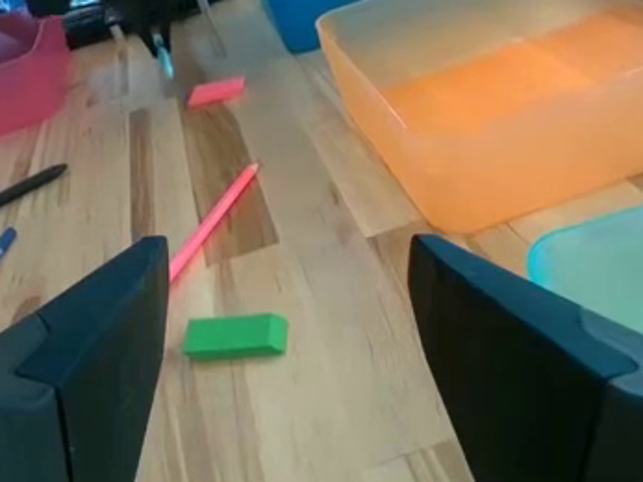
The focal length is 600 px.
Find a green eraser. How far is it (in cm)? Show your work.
Pixel: (230, 338)
Edges: (185, 341), (287, 333)
Span in pixels = sqrt((287 - 185)^2 + (341 - 333)^2) = 102 px
Physical span: about 5.0 cm
Distance from the camera = focal length * physical span / span in pixels = 600 * 5.0 / 102 = 29.4 cm
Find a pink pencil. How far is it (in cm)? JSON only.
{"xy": [193, 245], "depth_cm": 35.6}
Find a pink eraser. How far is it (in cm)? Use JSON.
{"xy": [214, 91], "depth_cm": 51.5}
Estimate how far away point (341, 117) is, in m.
0.434
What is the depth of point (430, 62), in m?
0.452
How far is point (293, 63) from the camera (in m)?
0.528
